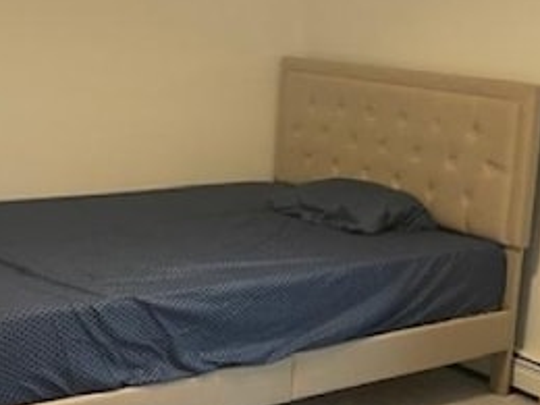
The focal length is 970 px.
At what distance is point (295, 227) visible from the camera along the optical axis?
3.87 meters

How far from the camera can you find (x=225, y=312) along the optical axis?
10.1ft

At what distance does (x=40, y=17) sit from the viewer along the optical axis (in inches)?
164

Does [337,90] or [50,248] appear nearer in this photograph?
[50,248]

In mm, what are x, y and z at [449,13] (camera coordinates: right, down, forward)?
(775, -816, 4118)

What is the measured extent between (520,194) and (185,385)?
4.99 ft

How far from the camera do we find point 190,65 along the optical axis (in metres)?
4.60

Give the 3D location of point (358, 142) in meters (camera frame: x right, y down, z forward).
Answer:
(0.40, -0.27, 4.38)

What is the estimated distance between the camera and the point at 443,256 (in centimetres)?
361

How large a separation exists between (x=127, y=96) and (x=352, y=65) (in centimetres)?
103

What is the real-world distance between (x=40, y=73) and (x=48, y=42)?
0.45 ft

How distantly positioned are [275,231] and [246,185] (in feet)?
2.94

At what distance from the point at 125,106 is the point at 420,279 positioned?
5.46 feet

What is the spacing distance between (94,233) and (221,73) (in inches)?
53.5

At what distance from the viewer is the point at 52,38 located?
13.8 feet

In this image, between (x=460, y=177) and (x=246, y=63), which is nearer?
(x=460, y=177)

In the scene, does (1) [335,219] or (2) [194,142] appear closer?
(1) [335,219]

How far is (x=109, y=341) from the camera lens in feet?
9.35

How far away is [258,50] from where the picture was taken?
4.81 meters

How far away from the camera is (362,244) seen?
3.64 meters

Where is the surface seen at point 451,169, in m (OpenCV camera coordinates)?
(0.75, -0.14, 3.94)
